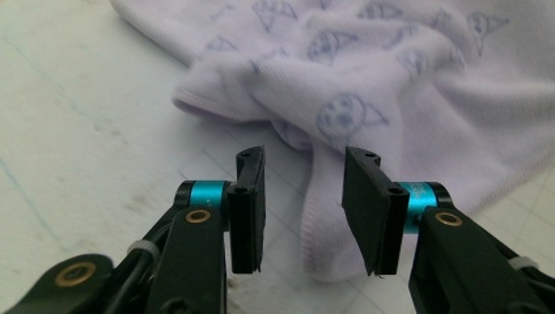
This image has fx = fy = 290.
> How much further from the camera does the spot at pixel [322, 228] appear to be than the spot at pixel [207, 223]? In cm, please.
5.5 cm.
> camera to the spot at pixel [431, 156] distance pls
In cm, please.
16.9 cm.
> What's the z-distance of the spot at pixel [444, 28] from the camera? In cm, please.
19.2 cm.
